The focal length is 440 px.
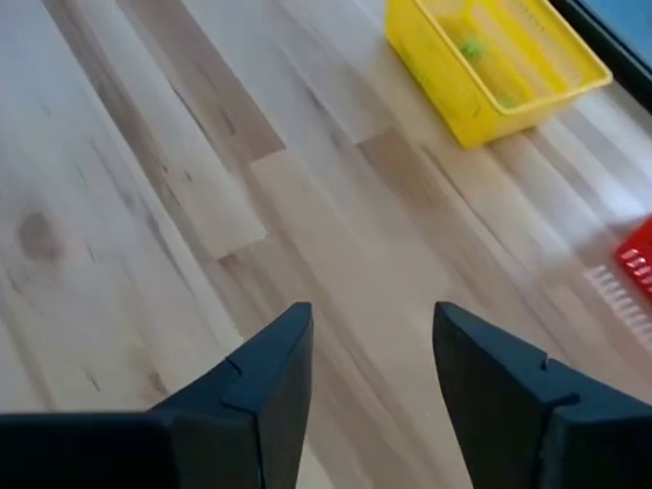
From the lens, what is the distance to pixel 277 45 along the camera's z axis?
33.5cm

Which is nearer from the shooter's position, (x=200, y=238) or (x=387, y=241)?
(x=200, y=238)

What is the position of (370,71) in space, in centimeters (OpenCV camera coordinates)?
(3.5, -13.5, 34.3)

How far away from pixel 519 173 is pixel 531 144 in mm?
34

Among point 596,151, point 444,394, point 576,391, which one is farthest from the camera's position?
point 596,151

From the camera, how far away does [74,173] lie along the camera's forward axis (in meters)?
0.260

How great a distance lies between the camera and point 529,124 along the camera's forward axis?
0.330m

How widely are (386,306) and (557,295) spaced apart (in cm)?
12.1

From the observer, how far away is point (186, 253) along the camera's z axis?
0.252 metres

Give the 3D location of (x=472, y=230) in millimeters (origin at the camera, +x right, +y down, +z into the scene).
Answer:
(99, -10, 296)

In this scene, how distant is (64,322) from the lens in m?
0.225

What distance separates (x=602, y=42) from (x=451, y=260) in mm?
288

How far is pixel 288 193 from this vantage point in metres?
0.281

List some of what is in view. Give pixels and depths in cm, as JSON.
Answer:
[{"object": "yellow basket", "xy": [439, 84], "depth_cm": 31.8}]

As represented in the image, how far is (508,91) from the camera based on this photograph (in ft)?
1.164

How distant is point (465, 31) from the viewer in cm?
37.7

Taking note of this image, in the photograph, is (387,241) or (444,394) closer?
(444,394)

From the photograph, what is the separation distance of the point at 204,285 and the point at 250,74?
16.2cm
